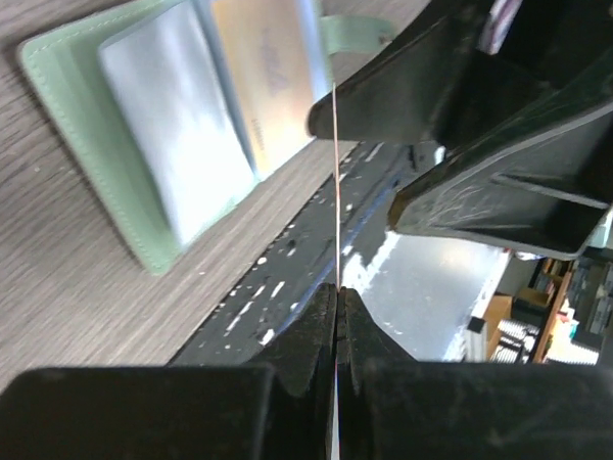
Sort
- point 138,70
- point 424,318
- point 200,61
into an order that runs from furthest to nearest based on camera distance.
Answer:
point 424,318, point 200,61, point 138,70

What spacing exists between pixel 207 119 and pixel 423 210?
11.2 cm

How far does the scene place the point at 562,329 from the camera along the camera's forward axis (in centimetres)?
276.4

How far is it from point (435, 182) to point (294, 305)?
0.201 meters

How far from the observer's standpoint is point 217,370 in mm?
34

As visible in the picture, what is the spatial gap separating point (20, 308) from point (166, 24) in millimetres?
122

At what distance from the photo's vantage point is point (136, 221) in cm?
19.4

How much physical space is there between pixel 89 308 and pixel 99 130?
7.5 cm

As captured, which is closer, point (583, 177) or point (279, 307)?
point (583, 177)

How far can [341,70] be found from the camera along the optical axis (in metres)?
0.289

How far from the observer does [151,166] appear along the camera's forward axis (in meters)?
0.180

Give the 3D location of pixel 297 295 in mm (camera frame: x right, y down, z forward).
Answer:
(-6, 47, 316)

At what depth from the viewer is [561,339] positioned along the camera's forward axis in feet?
9.151

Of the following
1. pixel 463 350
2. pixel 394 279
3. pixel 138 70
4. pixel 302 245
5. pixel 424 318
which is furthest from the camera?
pixel 463 350

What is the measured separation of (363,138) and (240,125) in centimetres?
6.2

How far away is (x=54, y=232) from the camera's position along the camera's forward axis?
175mm

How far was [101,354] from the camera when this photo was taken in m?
0.204

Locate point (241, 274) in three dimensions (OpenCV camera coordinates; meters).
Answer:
(-0.038, 0.026, 0.264)

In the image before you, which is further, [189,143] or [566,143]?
[189,143]

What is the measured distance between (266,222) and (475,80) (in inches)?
5.52

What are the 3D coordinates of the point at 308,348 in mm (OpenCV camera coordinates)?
(0, 23, 86)

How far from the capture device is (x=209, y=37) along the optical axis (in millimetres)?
196

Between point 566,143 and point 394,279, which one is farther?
point 394,279
